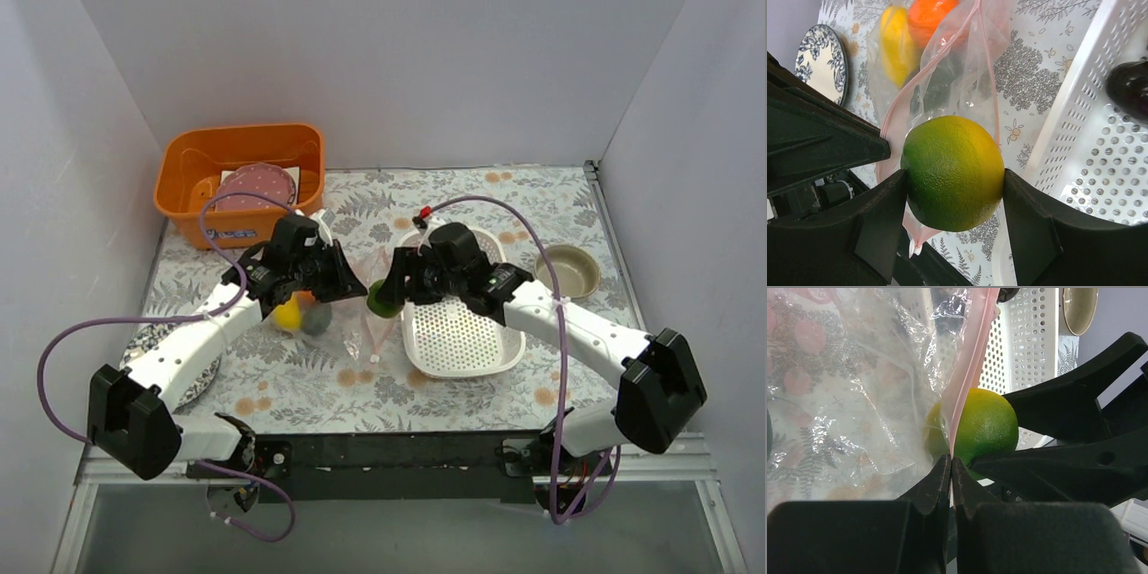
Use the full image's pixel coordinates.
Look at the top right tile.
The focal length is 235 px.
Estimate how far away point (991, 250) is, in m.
0.323
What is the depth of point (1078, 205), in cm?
25.3
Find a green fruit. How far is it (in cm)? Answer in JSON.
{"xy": [951, 173], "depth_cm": 12.4}
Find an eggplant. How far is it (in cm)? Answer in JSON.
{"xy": [1130, 83], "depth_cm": 18.8}
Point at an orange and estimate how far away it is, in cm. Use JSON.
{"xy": [925, 15], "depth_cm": 26.8}
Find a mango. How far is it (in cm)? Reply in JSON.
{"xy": [895, 45], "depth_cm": 30.7}
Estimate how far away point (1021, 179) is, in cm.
12.4
